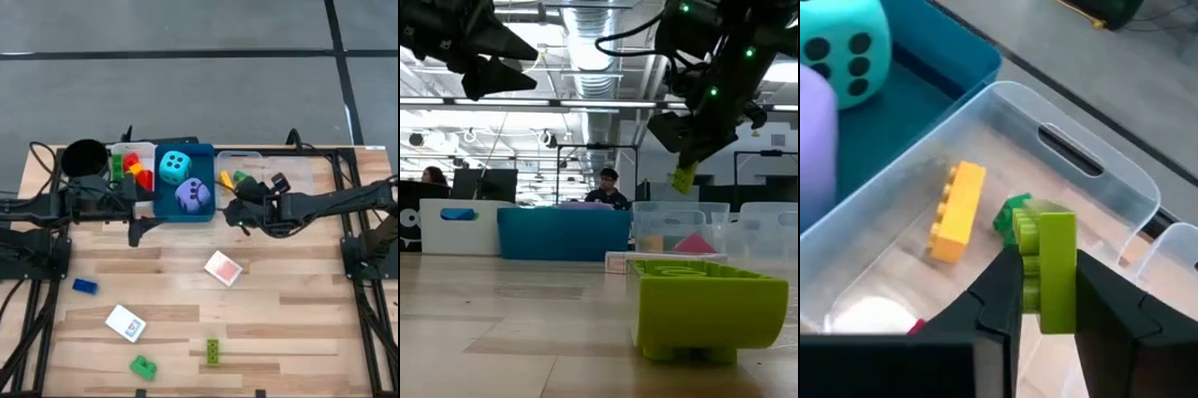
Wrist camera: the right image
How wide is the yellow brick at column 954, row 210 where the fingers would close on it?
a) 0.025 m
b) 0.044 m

a

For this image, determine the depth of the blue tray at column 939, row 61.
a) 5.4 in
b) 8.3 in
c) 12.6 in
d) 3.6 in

c

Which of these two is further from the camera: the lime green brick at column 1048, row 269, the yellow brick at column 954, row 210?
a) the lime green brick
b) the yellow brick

b

